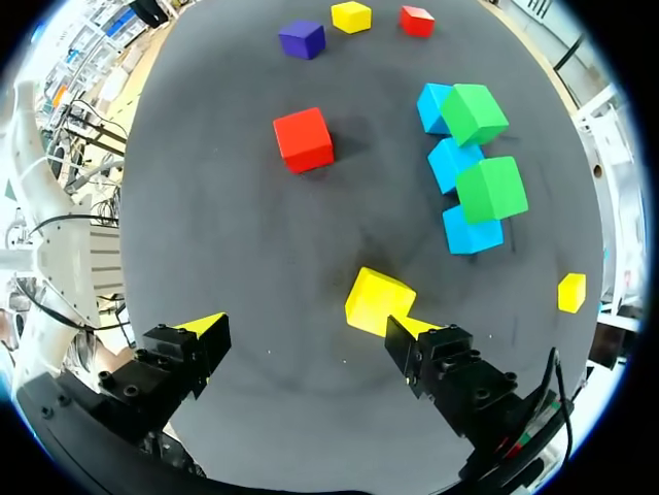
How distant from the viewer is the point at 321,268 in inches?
5.61

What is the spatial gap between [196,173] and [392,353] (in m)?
0.19

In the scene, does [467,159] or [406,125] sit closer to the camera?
[467,159]

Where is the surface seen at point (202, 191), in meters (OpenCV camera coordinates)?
(-0.091, -0.039, 0.157)

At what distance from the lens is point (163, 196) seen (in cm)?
16.3

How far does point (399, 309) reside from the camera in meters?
0.10

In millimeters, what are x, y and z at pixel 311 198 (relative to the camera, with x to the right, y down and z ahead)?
(-3, -28, 145)

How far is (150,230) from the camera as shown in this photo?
16.3 centimetres

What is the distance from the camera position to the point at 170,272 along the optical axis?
0.16 metres

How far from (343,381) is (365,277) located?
0.09 meters

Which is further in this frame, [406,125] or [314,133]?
[406,125]

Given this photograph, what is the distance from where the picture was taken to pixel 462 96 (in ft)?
0.26

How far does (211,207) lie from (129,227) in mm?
119

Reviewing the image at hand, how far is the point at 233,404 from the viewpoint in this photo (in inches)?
5.77

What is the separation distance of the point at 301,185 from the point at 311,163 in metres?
0.02

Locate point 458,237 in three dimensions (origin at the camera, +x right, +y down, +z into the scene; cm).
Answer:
(9.0, -0.1, 11.6)

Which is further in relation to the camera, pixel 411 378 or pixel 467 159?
pixel 467 159

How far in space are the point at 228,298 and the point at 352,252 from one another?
3.82 inches

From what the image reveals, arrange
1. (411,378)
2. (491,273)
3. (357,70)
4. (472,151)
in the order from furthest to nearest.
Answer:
1. (357,70)
2. (491,273)
3. (472,151)
4. (411,378)

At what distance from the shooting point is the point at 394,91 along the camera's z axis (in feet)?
0.46

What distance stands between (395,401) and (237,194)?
205mm

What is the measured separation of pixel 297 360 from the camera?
0.14 m

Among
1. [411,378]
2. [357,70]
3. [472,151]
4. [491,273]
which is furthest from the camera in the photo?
[357,70]
